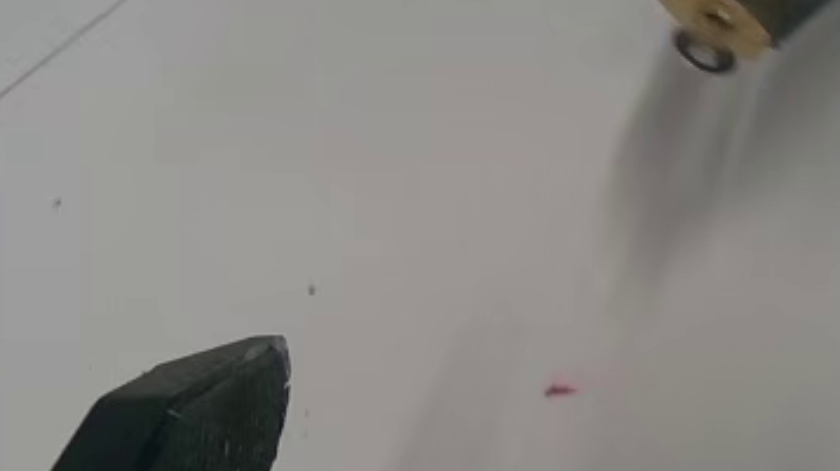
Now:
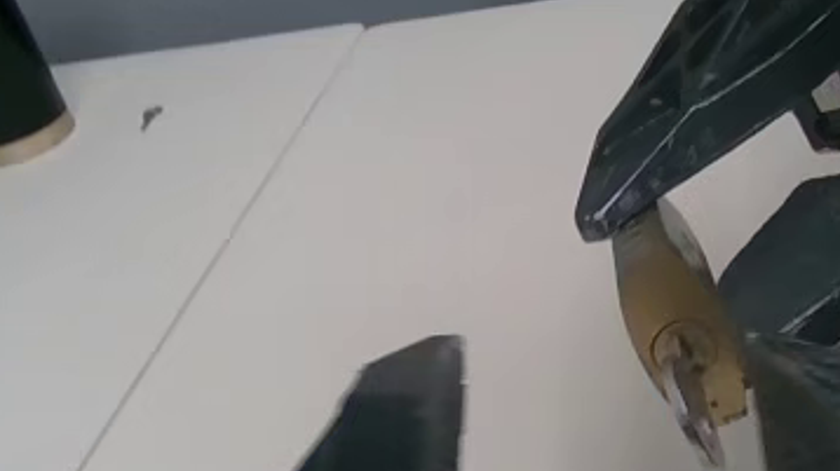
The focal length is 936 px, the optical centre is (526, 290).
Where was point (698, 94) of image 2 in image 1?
moved
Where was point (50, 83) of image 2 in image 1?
out of view
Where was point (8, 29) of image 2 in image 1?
out of view
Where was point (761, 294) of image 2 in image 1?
moved
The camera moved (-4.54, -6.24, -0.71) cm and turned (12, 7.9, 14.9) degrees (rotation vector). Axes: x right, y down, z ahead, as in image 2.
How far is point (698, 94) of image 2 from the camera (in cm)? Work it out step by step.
Same point in image 1: it moved, so can't triangulate
Depth by eye ≈ 11.8 cm
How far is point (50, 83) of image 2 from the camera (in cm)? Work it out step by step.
Same point in image 1: out of view, so can't triangulate
Depth by eye ≈ 63.0 cm
